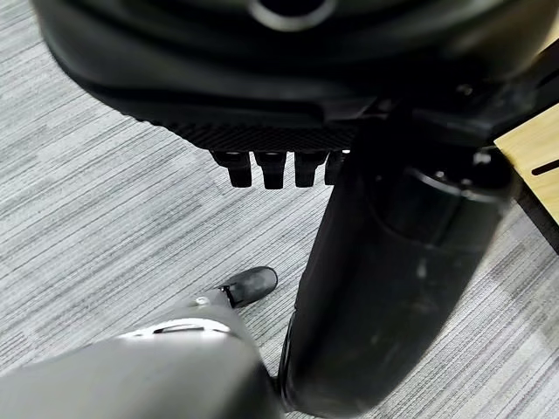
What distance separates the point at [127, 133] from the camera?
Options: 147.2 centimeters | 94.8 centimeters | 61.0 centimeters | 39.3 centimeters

61.0 centimeters

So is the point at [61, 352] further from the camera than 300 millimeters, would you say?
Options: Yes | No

Yes

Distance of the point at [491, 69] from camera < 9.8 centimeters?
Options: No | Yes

Yes

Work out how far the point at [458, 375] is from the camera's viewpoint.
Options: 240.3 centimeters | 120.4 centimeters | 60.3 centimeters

60.3 centimeters

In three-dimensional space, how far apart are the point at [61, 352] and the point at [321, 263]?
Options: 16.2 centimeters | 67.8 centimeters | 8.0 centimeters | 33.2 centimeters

67.8 centimeters

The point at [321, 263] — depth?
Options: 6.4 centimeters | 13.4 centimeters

6.4 centimeters

